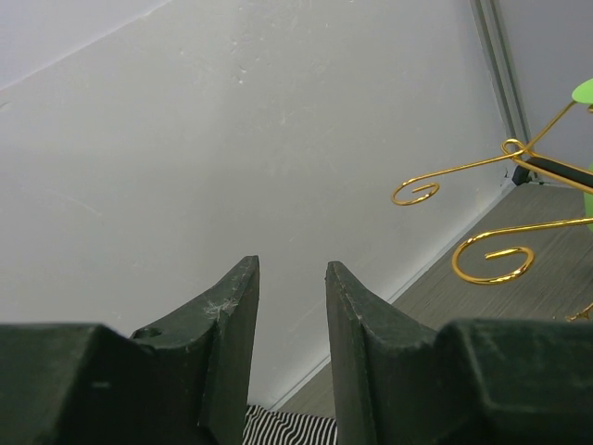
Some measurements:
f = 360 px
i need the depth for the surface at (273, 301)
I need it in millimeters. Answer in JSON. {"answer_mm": 591}
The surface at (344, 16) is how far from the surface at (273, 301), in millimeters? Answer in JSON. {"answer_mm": 454}
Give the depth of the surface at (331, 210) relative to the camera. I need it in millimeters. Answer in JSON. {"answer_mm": 602}
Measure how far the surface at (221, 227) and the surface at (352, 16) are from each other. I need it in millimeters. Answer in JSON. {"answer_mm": 374}
